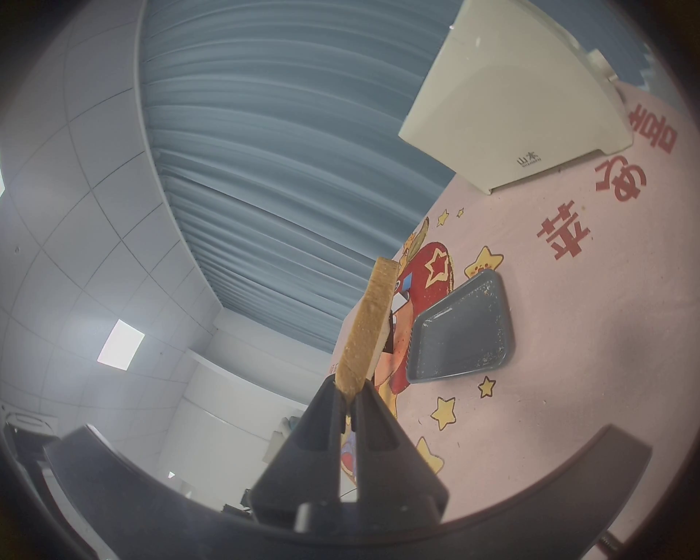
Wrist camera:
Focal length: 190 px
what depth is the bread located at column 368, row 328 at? 8.1 centimetres
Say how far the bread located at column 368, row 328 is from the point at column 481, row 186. 27.8 centimetres
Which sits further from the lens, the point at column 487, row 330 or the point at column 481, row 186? the point at column 481, row 186
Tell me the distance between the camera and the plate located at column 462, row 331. 19.3 centimetres
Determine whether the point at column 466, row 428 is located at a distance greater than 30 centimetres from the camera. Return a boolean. false
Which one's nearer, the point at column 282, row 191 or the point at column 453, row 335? the point at column 453, row 335
